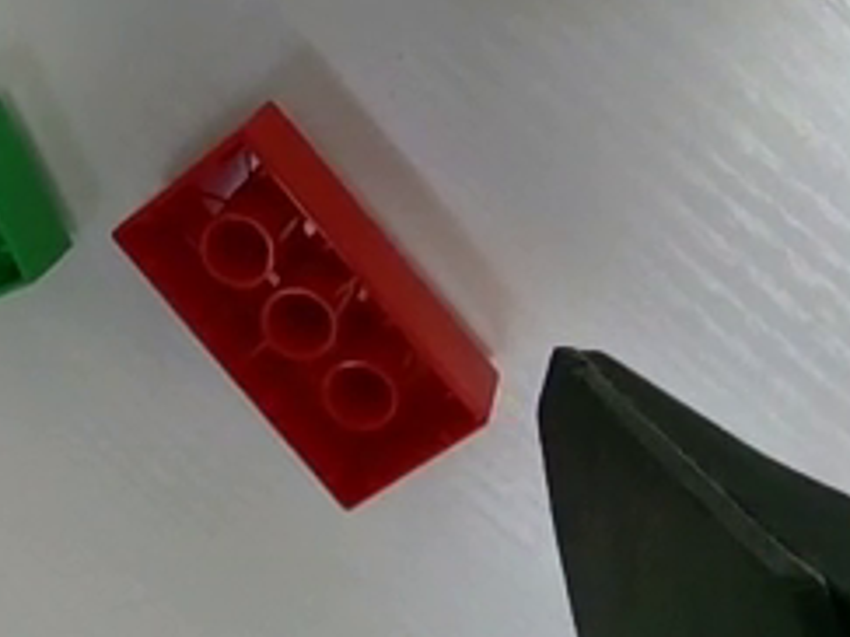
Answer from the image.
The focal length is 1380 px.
Is the red lego @ (257, 243) too wide to fit between the fingers when they open to 22 mm?
yes
which way must the red lego @ (257, 243) travel sideways to end up centred in the photo?
right
